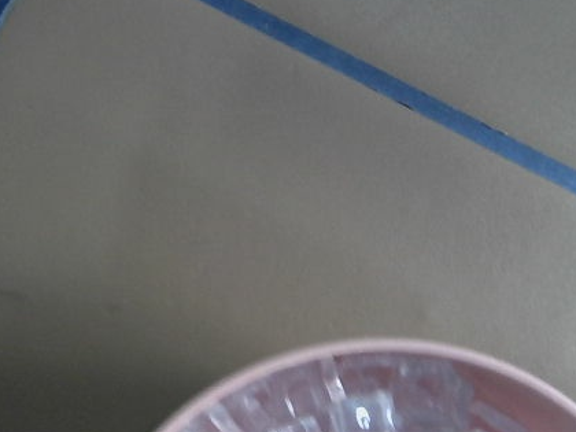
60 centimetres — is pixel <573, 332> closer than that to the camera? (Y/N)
Y
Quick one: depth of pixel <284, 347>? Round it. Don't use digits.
thirty centimetres
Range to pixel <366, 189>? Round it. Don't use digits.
thirty-one centimetres
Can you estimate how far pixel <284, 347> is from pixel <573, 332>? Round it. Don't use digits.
fourteen centimetres
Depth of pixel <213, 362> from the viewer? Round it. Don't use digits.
thirty centimetres
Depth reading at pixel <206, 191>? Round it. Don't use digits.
thirty centimetres
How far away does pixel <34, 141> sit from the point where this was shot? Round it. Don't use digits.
thirty centimetres
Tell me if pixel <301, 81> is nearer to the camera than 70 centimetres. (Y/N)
Y
